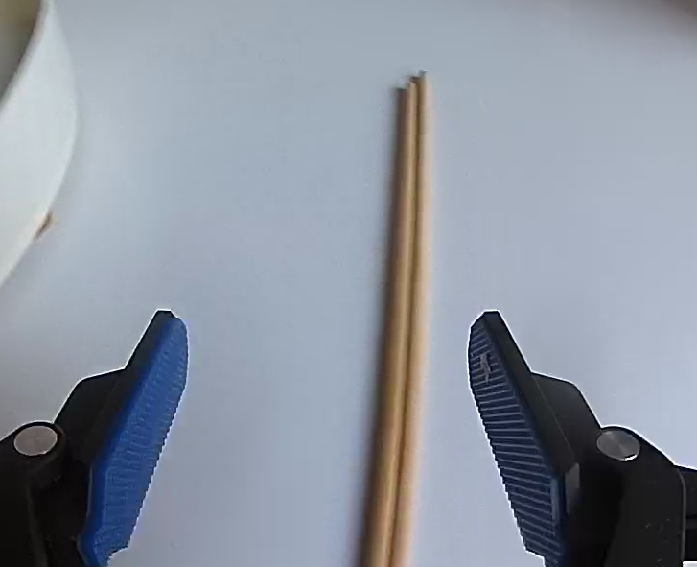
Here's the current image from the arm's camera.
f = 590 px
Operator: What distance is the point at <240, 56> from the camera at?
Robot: 312 mm
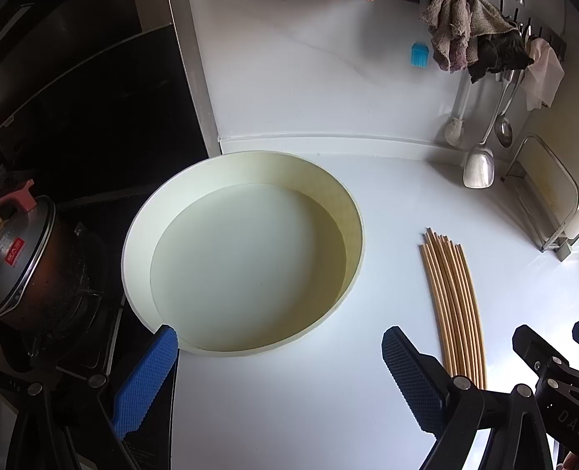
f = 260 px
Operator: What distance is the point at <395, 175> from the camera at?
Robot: 453 mm
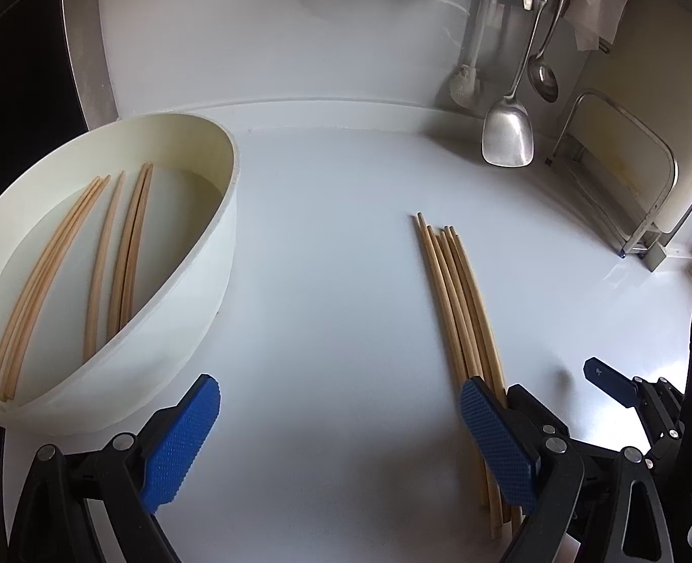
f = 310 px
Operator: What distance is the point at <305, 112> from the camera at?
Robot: 361 mm
